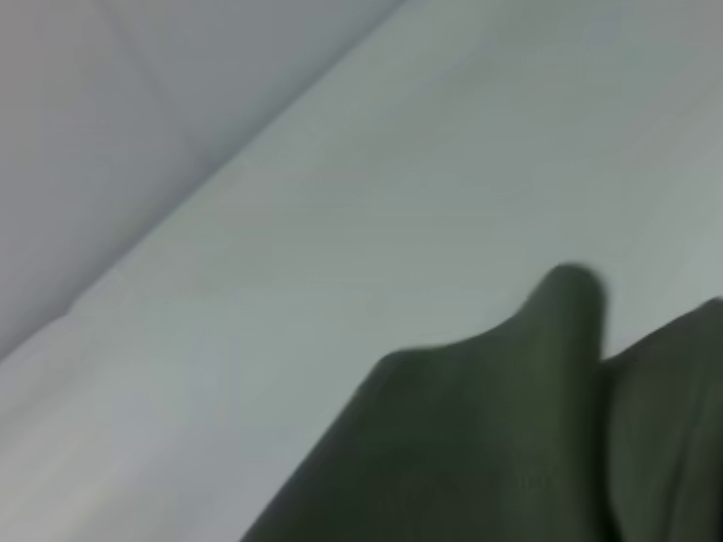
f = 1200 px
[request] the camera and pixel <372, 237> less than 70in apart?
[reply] Yep.
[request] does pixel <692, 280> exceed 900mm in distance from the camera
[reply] Nope.
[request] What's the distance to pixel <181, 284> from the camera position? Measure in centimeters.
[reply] 86.7cm.
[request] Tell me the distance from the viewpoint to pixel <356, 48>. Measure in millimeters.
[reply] 1248mm.
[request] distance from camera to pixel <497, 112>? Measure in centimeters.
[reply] 80.2cm.
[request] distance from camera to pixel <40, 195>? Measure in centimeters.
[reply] 101.4cm.
